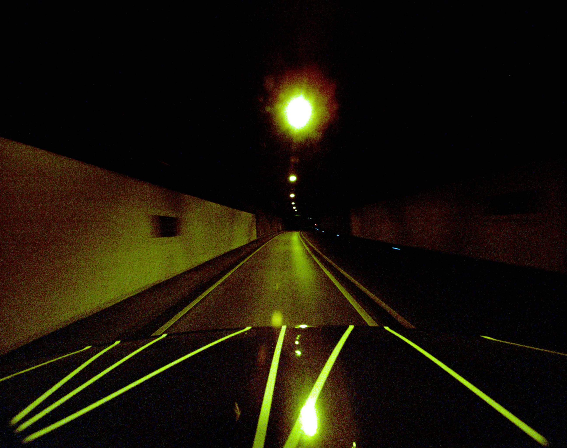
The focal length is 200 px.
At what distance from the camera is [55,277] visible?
115 inches

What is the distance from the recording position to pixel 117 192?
4.12 m

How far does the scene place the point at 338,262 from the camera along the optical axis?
852 centimetres

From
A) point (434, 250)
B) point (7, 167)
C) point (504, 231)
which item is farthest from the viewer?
point (434, 250)

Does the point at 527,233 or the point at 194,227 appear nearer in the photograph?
the point at 527,233

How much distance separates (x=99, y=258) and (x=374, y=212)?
47.2ft

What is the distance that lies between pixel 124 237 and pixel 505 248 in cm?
975

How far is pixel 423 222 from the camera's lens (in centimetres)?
899

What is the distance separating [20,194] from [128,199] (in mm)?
1787

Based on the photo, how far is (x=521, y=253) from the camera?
525 cm

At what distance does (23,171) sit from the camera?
2644mm

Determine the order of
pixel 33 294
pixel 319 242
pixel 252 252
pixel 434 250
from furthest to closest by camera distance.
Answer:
pixel 319 242, pixel 252 252, pixel 434 250, pixel 33 294

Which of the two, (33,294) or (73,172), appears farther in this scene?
(73,172)

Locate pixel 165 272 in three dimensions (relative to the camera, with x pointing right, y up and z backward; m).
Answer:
(-3.28, -1.28, -5.46)

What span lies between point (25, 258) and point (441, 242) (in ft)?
36.3

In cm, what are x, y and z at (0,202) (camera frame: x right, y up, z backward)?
(-346, 29, -242)

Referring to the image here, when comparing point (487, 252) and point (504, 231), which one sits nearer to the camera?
point (504, 231)

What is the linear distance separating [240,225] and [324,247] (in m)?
6.16

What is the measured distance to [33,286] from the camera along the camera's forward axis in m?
2.66

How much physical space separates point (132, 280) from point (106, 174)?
2.22 m

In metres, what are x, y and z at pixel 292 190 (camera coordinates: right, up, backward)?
(0.68, 3.18, -17.62)

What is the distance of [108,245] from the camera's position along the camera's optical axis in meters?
3.80

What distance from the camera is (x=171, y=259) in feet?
19.0
